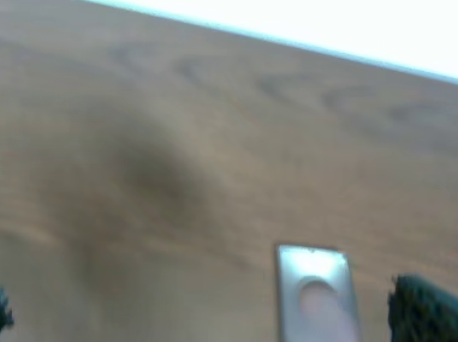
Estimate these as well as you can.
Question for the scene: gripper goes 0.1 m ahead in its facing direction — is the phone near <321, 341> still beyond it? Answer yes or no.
Yes
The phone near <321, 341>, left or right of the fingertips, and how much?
Right by 0.122 m
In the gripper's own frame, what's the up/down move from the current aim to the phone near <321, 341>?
Down by 0.229 m
